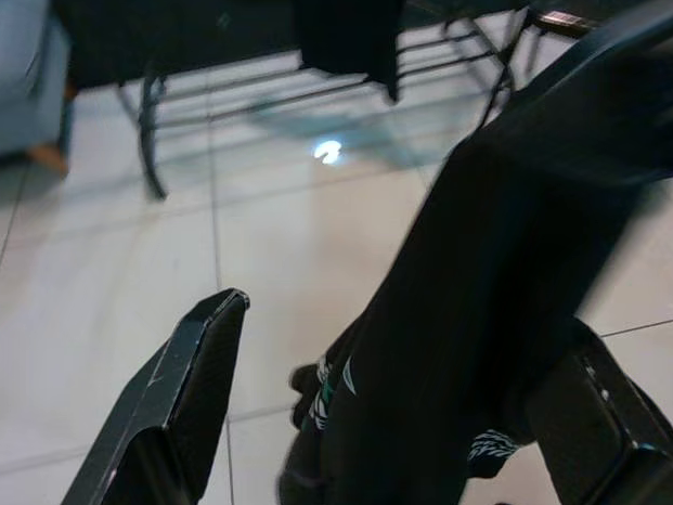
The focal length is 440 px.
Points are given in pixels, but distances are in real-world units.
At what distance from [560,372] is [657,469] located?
0.020 metres

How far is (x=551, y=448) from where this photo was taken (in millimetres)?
82

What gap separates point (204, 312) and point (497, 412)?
0.068m

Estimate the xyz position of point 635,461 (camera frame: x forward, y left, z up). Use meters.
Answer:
(0.065, -0.045, -0.032)

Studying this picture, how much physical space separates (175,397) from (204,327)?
1.6cm

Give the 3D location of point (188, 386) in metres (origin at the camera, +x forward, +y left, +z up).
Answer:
(0.072, 0.024, -0.022)

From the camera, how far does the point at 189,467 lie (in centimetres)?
7.2

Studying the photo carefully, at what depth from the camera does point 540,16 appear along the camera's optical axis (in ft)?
3.060

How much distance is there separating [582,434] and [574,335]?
18 mm

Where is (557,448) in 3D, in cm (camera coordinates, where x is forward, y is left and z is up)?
(8.0, -4.1, -3.6)

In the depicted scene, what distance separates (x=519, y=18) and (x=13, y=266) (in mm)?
1326

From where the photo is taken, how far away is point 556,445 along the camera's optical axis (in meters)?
0.081

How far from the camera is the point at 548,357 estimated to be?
0.277 ft

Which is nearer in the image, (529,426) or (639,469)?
(639,469)

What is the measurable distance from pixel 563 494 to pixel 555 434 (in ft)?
0.034

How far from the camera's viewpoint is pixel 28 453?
32.63 inches

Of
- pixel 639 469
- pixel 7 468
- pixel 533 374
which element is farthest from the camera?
pixel 7 468

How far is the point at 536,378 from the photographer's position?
3.42 inches

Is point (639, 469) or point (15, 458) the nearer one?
point (639, 469)

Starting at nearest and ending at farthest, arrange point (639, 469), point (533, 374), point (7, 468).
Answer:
point (639, 469) → point (533, 374) → point (7, 468)

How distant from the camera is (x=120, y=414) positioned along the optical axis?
7.1cm

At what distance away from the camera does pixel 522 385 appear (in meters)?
0.089

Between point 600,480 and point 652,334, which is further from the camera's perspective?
point 652,334
